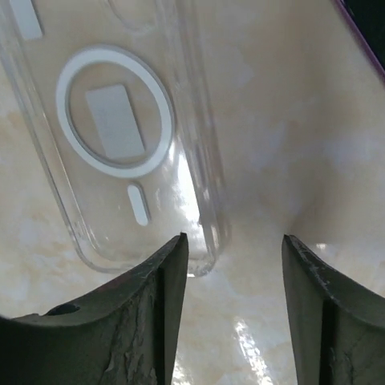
distance, fingertips to the phone case at [115, 119] ... 7cm
